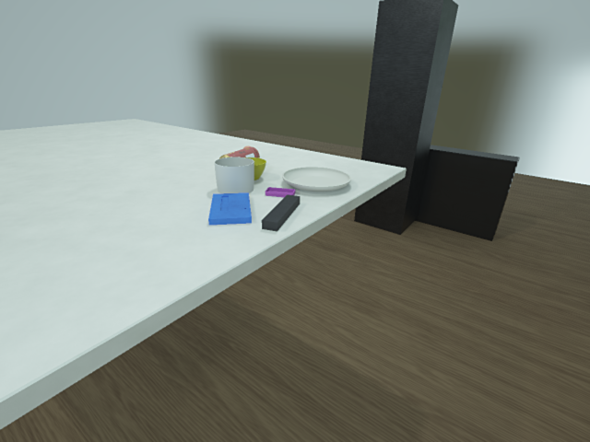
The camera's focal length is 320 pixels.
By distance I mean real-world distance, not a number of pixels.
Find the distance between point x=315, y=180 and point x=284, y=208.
25 cm
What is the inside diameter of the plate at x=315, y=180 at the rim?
17 cm
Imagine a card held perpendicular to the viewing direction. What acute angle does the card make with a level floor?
65 deg
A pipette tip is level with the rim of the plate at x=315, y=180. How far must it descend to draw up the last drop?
2 cm
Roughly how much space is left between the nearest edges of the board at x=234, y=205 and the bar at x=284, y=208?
3 cm
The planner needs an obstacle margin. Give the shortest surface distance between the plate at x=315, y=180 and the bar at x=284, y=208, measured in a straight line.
6 cm
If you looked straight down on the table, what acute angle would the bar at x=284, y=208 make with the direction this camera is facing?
17 deg
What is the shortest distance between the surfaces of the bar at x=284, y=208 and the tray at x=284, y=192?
3 cm
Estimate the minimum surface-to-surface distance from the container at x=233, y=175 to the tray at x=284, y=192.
3 cm
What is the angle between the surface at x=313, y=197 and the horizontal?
0 deg
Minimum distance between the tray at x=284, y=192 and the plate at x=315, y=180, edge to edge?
1 cm
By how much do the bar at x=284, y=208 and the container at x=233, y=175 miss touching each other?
10 cm
